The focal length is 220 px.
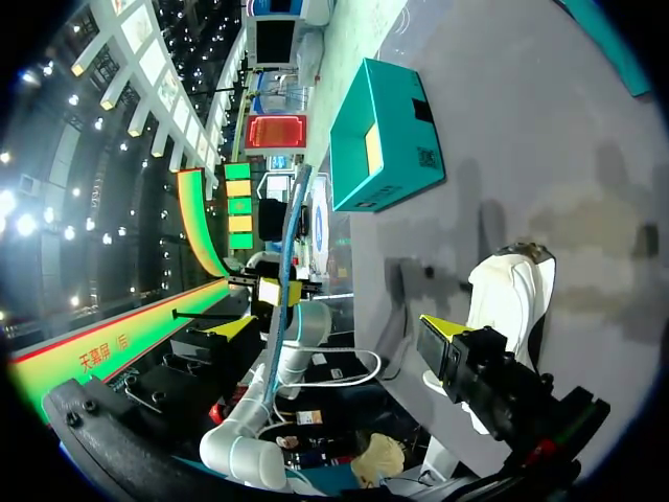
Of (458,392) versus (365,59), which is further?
(365,59)

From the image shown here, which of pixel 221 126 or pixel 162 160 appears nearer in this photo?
pixel 162 160

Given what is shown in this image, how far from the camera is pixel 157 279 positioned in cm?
507.9

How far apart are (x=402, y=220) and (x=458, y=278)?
23.7 centimetres

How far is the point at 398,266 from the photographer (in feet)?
1.934

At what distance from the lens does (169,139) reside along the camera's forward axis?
5005 millimetres

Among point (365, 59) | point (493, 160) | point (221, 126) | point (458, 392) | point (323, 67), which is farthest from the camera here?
point (221, 126)

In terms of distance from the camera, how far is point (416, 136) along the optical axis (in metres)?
0.376

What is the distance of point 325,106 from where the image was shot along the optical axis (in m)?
4.574

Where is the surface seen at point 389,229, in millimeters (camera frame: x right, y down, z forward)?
(146, -33, 639)

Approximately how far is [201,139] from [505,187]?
9.025 metres

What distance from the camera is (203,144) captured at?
663.2 cm

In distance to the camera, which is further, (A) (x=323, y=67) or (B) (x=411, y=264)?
(A) (x=323, y=67)

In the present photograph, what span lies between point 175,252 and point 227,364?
8.188 metres

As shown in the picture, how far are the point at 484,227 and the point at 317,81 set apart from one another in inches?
276.19

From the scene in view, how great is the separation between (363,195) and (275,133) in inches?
299.55

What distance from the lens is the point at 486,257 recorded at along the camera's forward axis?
0.300m

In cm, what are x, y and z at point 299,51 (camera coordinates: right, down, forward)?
(-114.3, -541.0, 455.3)

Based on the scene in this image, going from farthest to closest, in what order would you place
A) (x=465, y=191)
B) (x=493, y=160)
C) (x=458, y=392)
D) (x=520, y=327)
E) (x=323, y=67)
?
(x=323, y=67) > (x=465, y=191) > (x=493, y=160) > (x=520, y=327) > (x=458, y=392)

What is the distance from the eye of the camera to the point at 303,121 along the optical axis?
6.939m

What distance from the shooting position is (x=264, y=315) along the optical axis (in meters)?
0.304

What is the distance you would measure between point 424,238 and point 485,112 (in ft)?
0.979

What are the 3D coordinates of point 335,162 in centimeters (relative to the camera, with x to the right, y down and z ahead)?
(-1.5, -26.3, 71.5)
